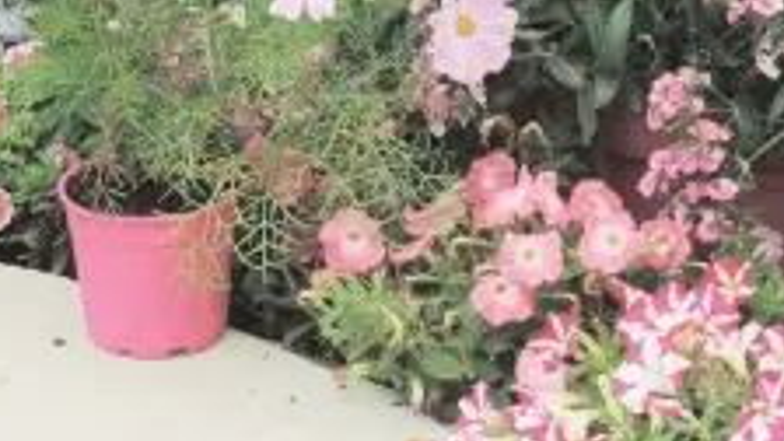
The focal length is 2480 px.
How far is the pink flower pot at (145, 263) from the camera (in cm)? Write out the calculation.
Edges: (70, 168), (210, 348)
Real size ≈ 29.9 cm
Size in pixels = √((210 - 70)² + (348 - 168)²) = 228 px
Depth = focal length × real size / size in pixels = 2480 × 29.9 / 228 = 325.2 cm
